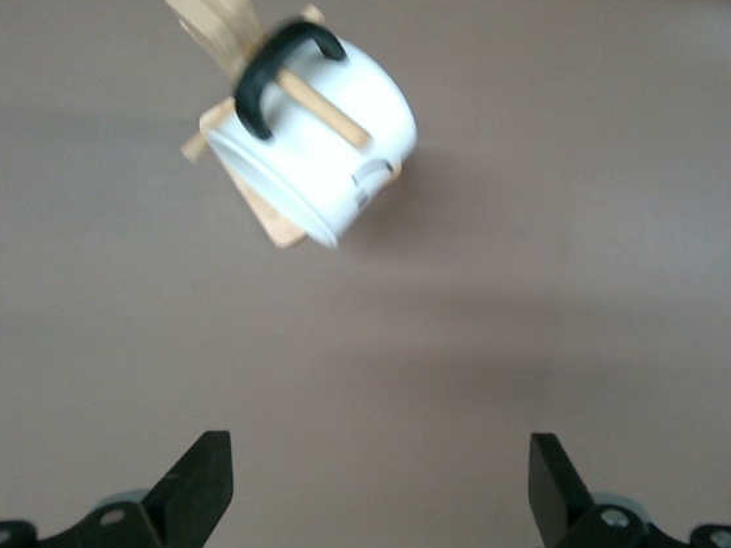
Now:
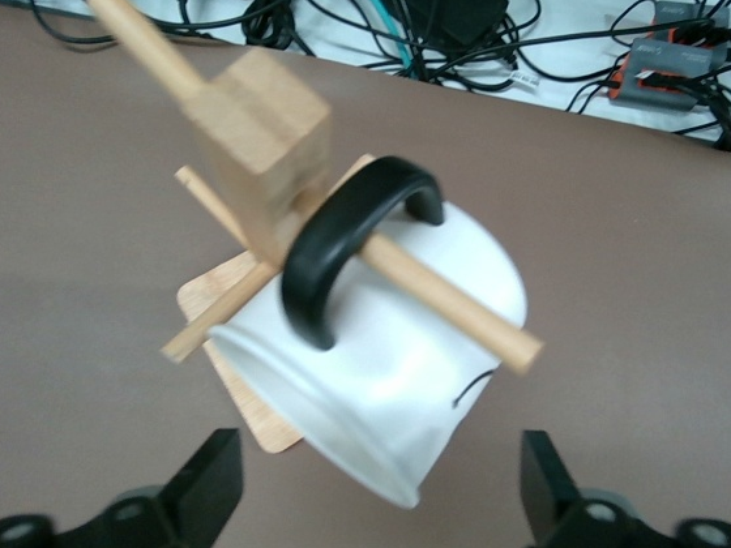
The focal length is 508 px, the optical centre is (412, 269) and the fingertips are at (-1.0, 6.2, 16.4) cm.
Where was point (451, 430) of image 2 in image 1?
[356, 199]
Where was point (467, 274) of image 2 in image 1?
[358, 97]
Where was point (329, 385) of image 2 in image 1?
[273, 165]
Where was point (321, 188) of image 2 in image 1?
[257, 40]
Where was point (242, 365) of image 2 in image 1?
[231, 161]
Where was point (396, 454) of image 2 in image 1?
[317, 209]
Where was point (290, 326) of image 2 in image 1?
[244, 127]
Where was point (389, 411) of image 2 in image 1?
[309, 181]
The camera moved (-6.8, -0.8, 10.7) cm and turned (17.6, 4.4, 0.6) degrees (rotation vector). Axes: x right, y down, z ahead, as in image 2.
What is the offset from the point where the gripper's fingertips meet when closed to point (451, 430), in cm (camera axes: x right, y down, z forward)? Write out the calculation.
Same point in image 1: (356, 199)
Lens distortion: small
Without the rotation = (356, 199) rotated by (-17.6, -4.4, -0.6) degrees = (315, 357)
Shift in x = 315 - 451 = -136 px
Pixels from centre = 315 - 412 = -97 px
Depth = (focal length * move right - pixels from centre * move ahead) / shift = (508 * (-6.8) - (-97) * 10.7) / (-136) = (-3454.4 - (-1037.9)) / (-136) = -2416.5 / (-136) = 17.8 cm
Right of the camera = (x - centre x) * depth / focal length = (451 - 412) * 17.8 / 508 = 1.4 cm
Down from the camera = (y - centre y) * depth / focal length = (430 - 269) * 17.8 / 508 = 5.6 cm
Offset = (right, down, depth) - fingertips = (1.4, 5.6, 17.8) - (-1.0, 6.2, 16.4) = (2.4, -0.6, 1.4) cm
Between the fingers? maybe
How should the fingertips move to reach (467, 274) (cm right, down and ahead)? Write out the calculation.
Same point in image 1: (358, 97)
Lens distortion: small
Without the rotation = (358, 97) rotated by (-17.6, -4.4, -0.6) degrees = (321, 259)
Shift in x = 321 - 467 = -146 px
Pixels from centre = 321 - 412 = -91 px
Depth = (focal length * move right - pixels from centre * move ahead) / shift = (508 * (-6.8) - (-91) * 10.7) / (-146) = (-3454.4 - (-973.7)) / (-146) = -2480.7 / (-146) = 17.0 cm
Right of the camera = (x - centre x) * depth / focal length = (467 - 412) * 17.0 / 508 = 1.8 cm
Down from the camera = (y - centre y) * depth / focal length = (274 - 269) * 17.0 / 508 = 0.2 cm
Offset = (right, down, depth) - fingertips = (1.8, 0.2, 17.0) - (-1.0, 6.2, 16.4) = (2.8, -6.0, 0.6) cm
Between the fingers? no
